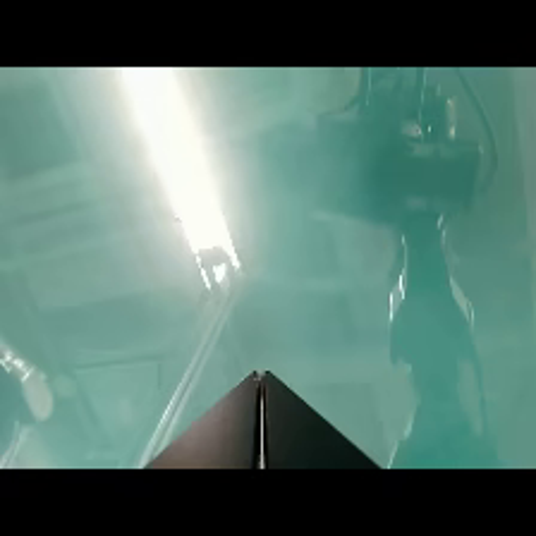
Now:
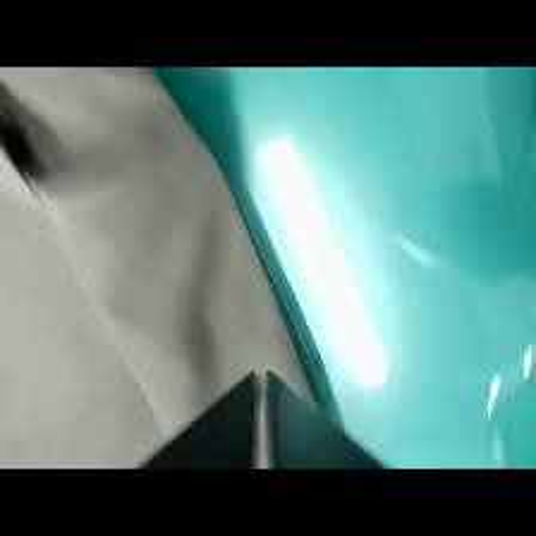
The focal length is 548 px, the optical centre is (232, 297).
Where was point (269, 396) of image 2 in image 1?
on the gripper
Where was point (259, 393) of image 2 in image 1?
on the gripper
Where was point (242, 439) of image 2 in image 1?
on the gripper
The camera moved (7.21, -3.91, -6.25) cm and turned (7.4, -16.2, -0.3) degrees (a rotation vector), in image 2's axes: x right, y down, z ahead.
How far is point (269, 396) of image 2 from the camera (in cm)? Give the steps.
In image 1: it moves with the camera, so can't triangulate
Depth by eye ≈ 14.9 cm
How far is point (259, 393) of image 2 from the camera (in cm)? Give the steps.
In image 1: it moves with the camera, so can't triangulate
Depth by eye ≈ 15.0 cm
